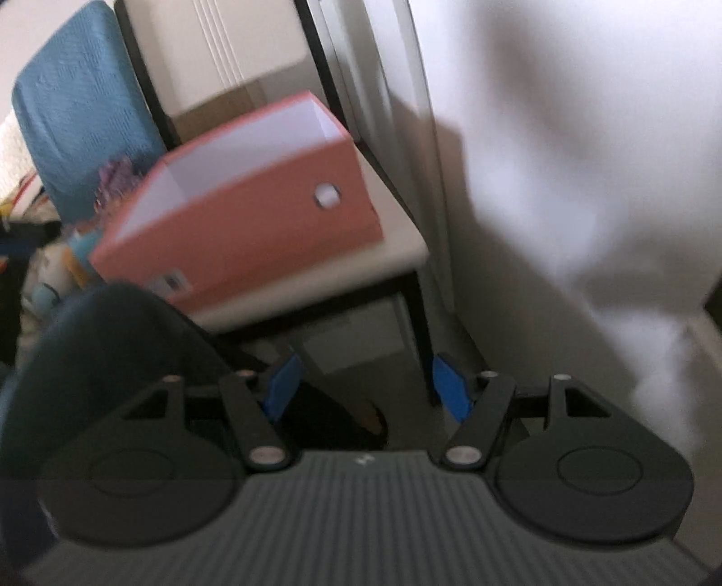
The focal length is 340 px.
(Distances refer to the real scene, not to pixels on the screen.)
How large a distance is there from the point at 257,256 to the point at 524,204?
261mm

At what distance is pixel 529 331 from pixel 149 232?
1.405 feet

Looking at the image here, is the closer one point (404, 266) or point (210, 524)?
point (210, 524)

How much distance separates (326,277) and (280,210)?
82mm

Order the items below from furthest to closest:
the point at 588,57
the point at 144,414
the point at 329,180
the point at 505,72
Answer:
the point at 329,180, the point at 505,72, the point at 588,57, the point at 144,414

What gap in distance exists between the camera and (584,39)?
12.5cm

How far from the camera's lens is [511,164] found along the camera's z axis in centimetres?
28.0

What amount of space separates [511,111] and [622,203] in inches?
5.04

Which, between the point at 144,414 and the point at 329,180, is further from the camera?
the point at 329,180

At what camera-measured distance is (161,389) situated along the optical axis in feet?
0.257

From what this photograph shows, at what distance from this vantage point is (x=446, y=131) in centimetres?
39.5

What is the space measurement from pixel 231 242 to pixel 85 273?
39.8 cm

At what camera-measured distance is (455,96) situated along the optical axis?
326 mm

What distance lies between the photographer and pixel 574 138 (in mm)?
182

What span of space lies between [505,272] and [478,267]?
0.273ft

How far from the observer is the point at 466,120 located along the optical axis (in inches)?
12.85

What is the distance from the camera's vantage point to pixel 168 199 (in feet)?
1.603

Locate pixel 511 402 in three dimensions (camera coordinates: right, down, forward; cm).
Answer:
(3.7, 3.1, 8.0)

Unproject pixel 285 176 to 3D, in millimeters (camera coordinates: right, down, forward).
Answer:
(-71, -93, 267)

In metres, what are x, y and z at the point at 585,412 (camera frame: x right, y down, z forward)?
(0.058, 0.034, 0.073)

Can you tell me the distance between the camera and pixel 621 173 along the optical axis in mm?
155

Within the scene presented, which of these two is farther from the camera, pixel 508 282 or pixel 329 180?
pixel 508 282

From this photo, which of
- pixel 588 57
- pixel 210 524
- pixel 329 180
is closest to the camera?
pixel 210 524
